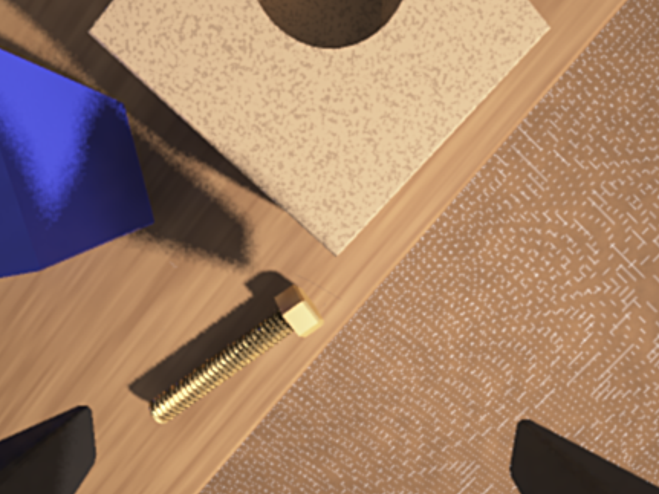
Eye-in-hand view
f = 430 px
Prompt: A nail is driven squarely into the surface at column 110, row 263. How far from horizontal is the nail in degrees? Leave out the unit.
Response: 90

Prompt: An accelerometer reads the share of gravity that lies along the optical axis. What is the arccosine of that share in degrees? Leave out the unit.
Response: 12

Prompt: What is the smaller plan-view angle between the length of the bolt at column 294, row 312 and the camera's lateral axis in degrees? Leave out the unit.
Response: 35

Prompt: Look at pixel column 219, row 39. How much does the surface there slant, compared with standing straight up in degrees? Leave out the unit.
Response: 90

